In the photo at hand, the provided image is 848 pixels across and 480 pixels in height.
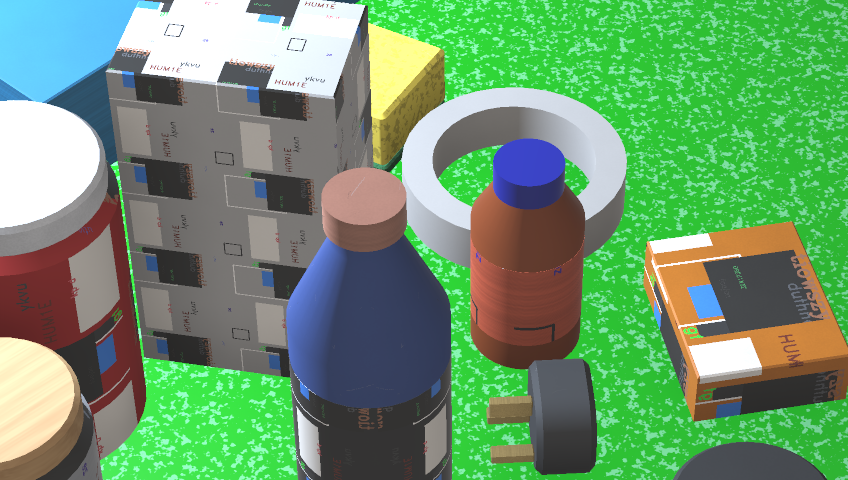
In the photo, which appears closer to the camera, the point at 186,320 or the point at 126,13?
the point at 186,320

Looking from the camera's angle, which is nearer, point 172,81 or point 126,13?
point 172,81

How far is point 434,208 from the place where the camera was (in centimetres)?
107.3

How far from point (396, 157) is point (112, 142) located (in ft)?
0.444

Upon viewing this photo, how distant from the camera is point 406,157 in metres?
1.098

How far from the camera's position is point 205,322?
39.99 inches

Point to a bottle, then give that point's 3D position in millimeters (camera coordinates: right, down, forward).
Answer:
[370,344], at (-19, 37, 846)

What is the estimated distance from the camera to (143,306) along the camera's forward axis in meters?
1.017

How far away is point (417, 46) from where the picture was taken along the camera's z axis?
3.725ft

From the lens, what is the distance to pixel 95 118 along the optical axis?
1107 millimetres

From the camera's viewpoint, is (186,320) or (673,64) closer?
(186,320)

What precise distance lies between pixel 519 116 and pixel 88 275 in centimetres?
28.0

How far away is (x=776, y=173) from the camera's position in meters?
1.123

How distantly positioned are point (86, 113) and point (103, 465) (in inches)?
7.39

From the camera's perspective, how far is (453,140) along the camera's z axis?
1122 millimetres

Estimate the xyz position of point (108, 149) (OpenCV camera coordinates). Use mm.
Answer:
(-150, -43, 1125)

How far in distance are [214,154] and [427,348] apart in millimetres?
145

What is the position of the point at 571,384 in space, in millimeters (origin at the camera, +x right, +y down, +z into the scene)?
(61, 59, 971)
